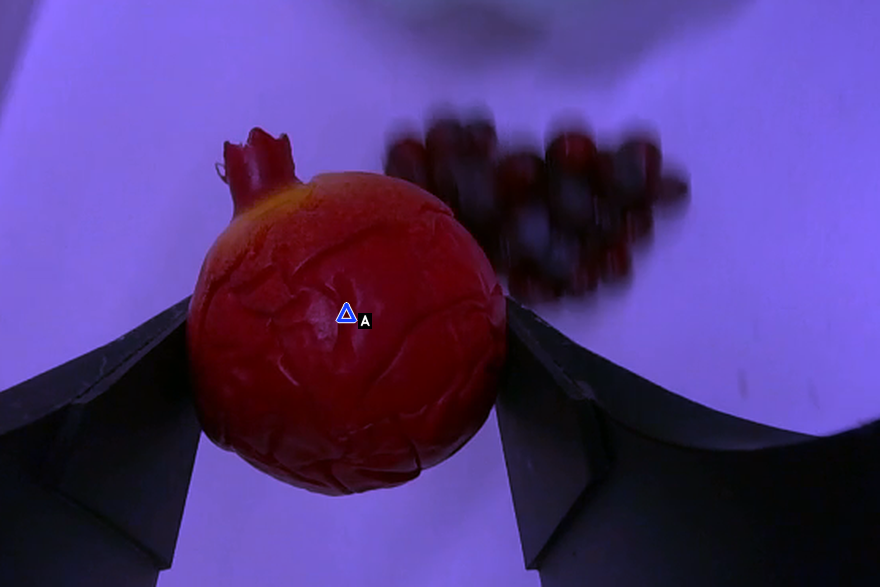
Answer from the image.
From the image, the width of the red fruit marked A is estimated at 5.8 cm.
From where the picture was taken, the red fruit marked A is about 10.1 cm away.
